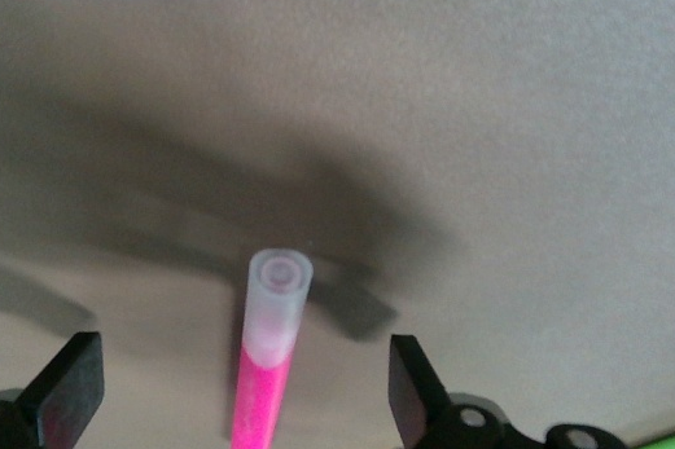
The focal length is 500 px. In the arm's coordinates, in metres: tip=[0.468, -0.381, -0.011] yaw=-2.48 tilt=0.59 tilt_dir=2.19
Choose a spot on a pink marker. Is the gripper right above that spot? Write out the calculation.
Pink marker: at (280, 274)
Where the gripper would land: (245, 367)
Offset right in the picture ≈ 0.012 m
Offset up in the picture ≈ 0.056 m
Picture right, in the arm's axes = (cos(yaw), sin(yaw)) = (cos(-2.48), sin(-2.48)) = (-0.789, -0.614)
Picture up, in the arm's axes = (-sin(yaw), cos(yaw)) = (0.614, -0.789)
Move = offset right * picture right + offset up * picture up = 0.012 * (-0.789, -0.614) + 0.056 * (0.614, -0.789) = (0.025, -0.052) m
Target = tip + move = (0.468, -0.381) + (0.025, -0.052) = (0.493, -0.433) m
Length of the move = sqrt(0.025^2 + (-0.052)^2) = 0.058 m
Lined up (within 0.02 m)? 0.058 >= 0.02, so no
